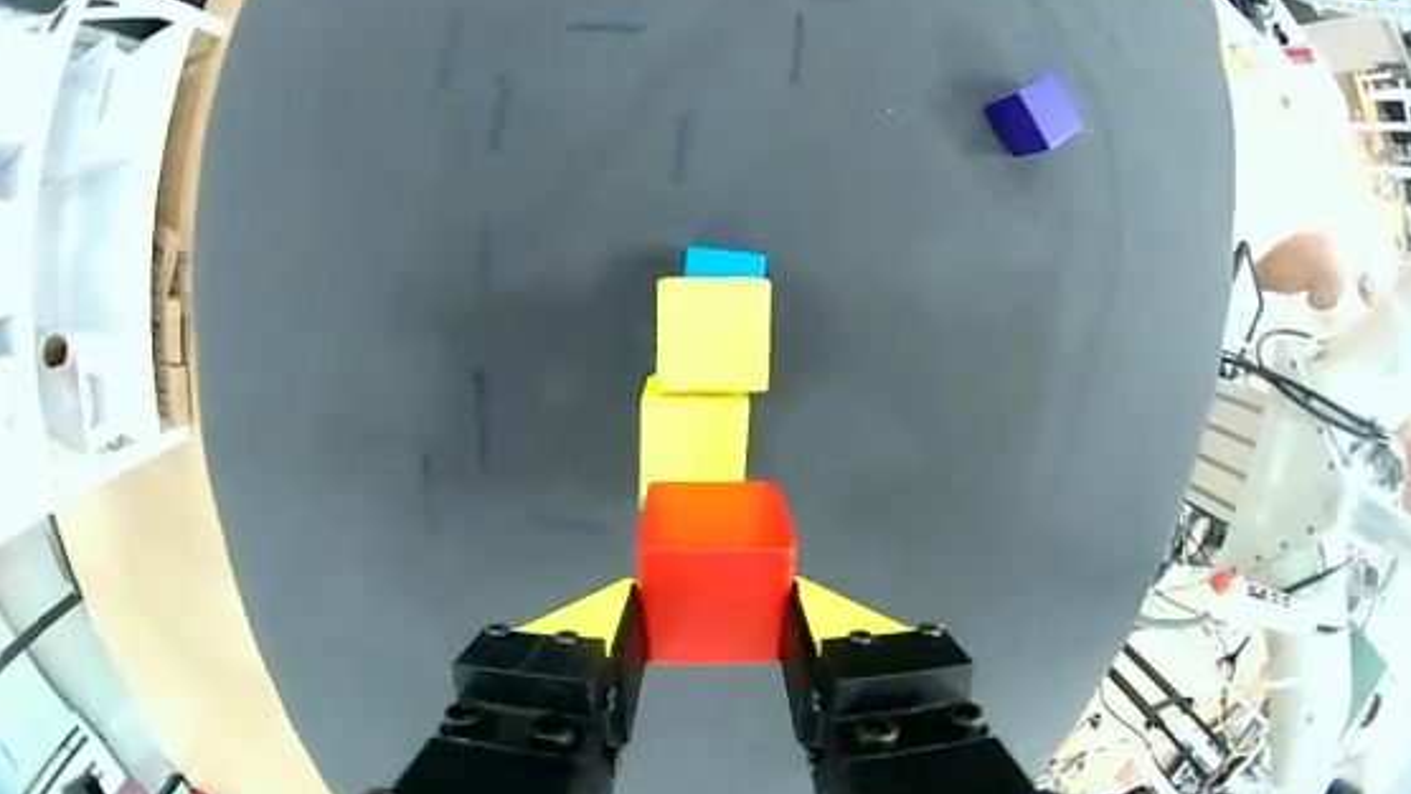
the red cube at (714, 572) grip opening: 31 millimeters
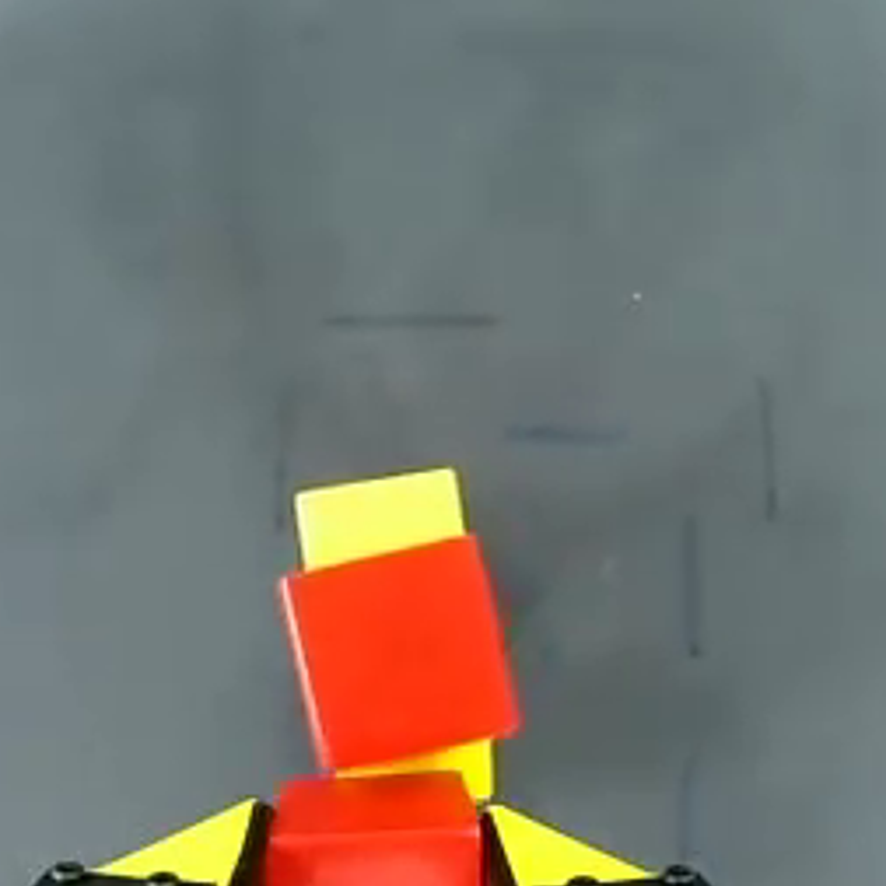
the seated red cube at (390, 649) grip opening: 30 millimeters
